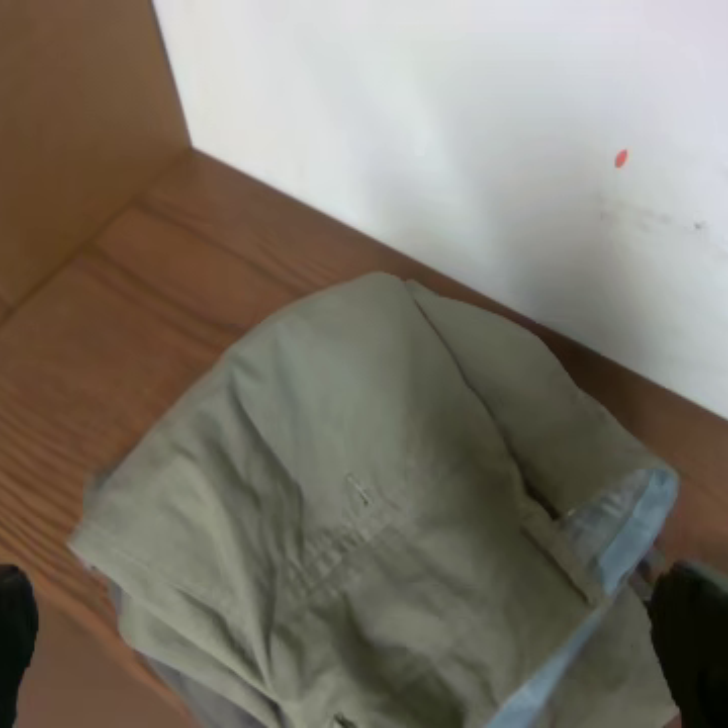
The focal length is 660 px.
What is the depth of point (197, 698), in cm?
38.1
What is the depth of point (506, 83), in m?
0.364
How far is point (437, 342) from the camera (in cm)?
40.8
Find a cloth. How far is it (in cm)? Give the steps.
Location: (330, 524)
Edge pixels: (215, 691), (551, 355)
Size in the image = √((551 − 215)² + (691 − 355)²) = 475 px
True size ≈ 26.1 cm
Distance = focal length × true size ÷ size in the image = 660 × 26.1 ÷ 475 = 36.3 cm
